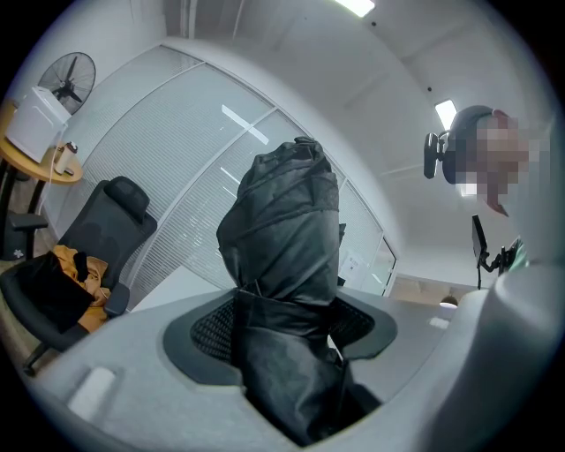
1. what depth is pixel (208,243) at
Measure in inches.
36.3 inches.
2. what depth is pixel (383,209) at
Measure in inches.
77.1 inches.
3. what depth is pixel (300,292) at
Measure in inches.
3.4 inches.
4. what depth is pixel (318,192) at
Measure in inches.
3.9 inches.
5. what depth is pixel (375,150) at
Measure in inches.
74.7 inches.
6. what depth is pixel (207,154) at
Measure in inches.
36.1 inches.
